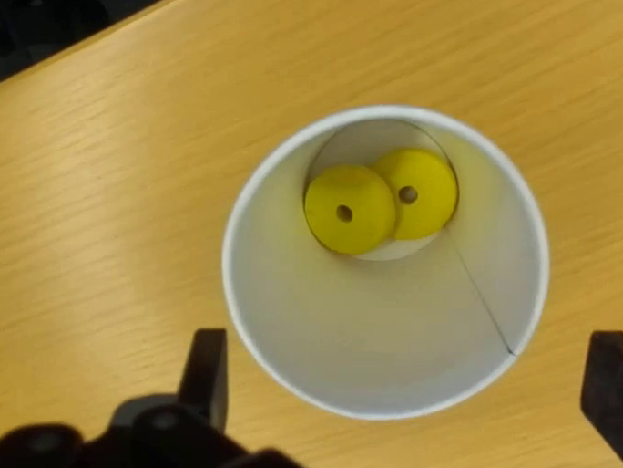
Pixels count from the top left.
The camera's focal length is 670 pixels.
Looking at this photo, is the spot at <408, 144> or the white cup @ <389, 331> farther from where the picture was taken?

I'd go with the spot at <408, 144>.

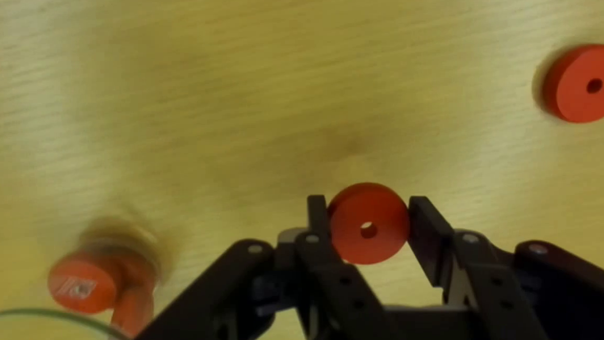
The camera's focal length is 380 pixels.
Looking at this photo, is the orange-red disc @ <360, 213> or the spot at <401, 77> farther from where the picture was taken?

I'd go with the spot at <401, 77>.

